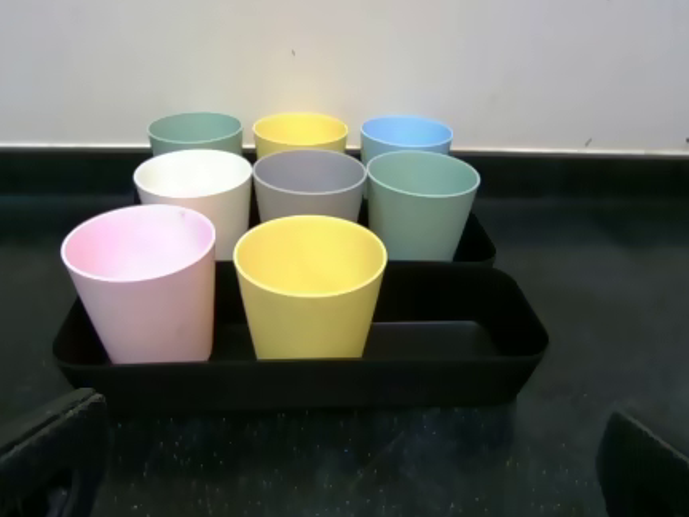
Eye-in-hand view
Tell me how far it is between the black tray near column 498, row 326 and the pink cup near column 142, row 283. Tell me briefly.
About 219 mm.

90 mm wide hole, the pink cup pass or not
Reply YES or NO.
YES.

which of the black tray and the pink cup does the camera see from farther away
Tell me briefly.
the black tray

